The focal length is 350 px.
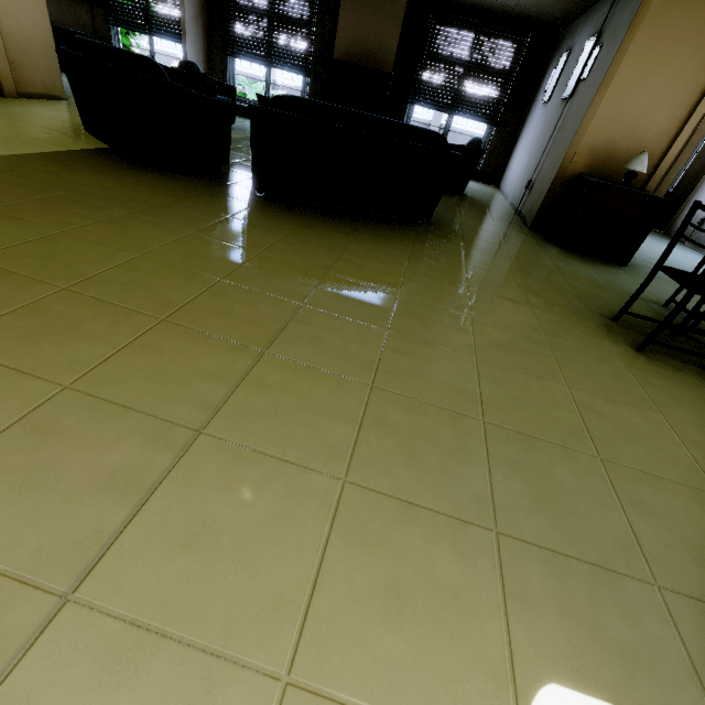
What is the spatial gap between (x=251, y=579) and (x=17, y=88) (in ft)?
23.8

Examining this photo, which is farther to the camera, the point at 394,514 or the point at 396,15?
the point at 396,15

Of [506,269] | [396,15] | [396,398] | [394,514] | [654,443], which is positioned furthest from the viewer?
[396,15]

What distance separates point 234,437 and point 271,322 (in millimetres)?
742

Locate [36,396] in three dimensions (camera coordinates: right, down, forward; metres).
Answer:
(-1.03, 0.14, 1.15)

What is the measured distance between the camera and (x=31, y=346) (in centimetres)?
131

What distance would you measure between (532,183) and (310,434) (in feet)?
19.7

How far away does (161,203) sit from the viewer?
9.17 ft

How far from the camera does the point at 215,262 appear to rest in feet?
7.12

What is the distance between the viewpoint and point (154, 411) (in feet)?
3.92

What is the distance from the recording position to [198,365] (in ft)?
4.66

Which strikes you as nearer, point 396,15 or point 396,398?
point 396,398

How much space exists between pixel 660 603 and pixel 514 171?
7738 millimetres

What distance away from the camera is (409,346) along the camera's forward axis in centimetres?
187

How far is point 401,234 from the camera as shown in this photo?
352 centimetres

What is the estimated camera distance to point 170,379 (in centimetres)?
133

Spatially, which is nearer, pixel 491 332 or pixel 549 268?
pixel 491 332

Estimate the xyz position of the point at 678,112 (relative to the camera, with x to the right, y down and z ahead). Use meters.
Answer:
(3.76, -2.77, 4.07)

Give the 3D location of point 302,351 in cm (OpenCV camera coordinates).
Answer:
(-23, 0, 163)

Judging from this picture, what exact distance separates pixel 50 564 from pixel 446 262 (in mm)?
3034

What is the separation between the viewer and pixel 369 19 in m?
7.15

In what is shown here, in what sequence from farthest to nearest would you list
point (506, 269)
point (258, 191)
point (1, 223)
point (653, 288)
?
point (653, 288) > point (258, 191) > point (506, 269) > point (1, 223)

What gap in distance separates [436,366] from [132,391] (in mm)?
1312
